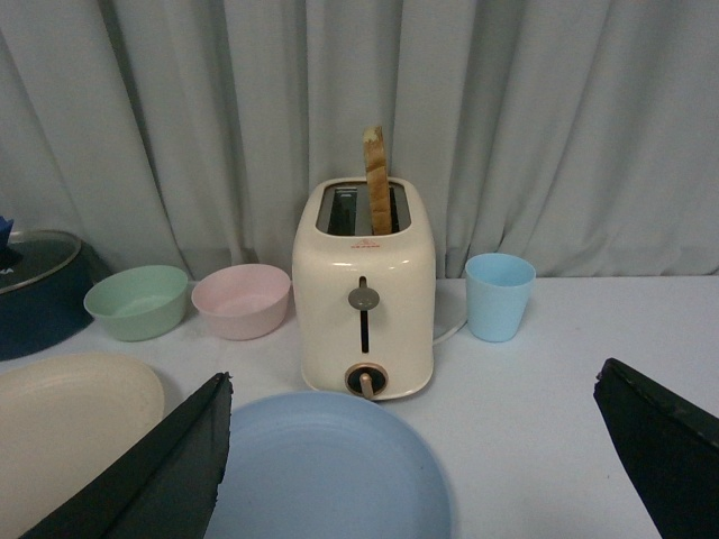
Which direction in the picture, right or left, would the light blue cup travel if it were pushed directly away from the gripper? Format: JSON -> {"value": "right"}
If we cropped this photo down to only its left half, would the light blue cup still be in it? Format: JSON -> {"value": "no"}
